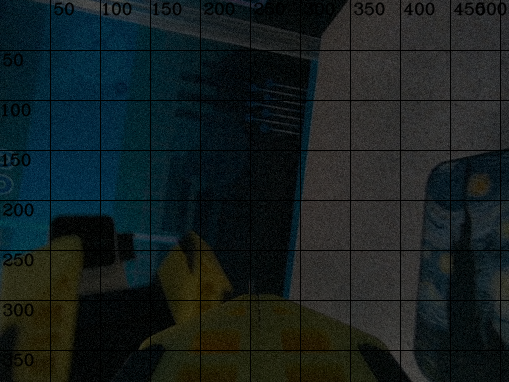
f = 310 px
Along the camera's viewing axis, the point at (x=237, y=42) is 727 millimetres out.
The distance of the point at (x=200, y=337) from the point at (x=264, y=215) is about 681 millimetres.
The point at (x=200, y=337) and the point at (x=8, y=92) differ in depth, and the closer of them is the point at (x=200, y=337).
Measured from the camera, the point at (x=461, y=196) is 172 millimetres away.
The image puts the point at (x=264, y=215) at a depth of 751 millimetres.
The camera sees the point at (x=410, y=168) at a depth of 334 millimetres.
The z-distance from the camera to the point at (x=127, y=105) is 698 millimetres.
